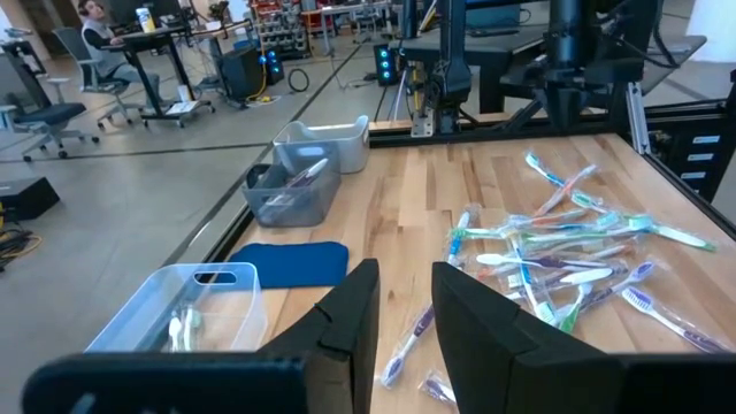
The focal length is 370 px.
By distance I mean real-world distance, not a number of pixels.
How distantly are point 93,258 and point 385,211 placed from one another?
218.3 centimetres

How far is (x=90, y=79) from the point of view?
3849 millimetres

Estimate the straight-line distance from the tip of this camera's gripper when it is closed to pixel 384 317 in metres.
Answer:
0.33

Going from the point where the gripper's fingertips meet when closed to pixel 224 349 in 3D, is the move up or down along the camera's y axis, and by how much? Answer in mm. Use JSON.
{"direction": "down", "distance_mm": 138}

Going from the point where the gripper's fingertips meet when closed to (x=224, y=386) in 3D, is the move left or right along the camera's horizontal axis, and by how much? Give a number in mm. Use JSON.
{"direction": "left", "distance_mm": 24}

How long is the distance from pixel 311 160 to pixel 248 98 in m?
3.86

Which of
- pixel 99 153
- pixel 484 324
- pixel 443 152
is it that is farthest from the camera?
pixel 99 153

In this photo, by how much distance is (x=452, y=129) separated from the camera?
0.78 meters

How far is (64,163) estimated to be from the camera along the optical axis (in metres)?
3.25

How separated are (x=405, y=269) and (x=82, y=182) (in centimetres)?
335.4

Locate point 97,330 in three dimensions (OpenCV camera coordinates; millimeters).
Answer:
(-1206, 528, 1620)

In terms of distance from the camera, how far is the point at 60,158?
11.073ft

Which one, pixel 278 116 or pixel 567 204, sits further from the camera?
pixel 278 116

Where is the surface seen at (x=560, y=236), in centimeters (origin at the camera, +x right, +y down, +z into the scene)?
(23.9, 3.2, 46.8)

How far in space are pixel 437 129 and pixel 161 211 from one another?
2.17 meters

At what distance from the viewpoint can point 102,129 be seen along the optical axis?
3.85 metres

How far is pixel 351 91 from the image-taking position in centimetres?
364.8

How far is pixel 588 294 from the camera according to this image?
404 millimetres

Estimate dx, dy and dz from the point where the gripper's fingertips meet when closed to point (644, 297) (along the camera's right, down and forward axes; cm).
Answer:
(27.8, 7.2, 27.9)

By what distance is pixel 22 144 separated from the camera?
3.82 meters

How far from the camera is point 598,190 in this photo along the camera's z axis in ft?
1.79

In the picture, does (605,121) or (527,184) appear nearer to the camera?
(527,184)

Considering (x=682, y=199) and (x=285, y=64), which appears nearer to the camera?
(x=682, y=199)

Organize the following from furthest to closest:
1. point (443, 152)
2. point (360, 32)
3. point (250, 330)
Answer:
1. point (360, 32)
2. point (443, 152)
3. point (250, 330)

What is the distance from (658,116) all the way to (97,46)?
4.57m

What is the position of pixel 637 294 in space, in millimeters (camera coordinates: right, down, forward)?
(283, 90, 393)

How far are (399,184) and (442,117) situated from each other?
0.24 m
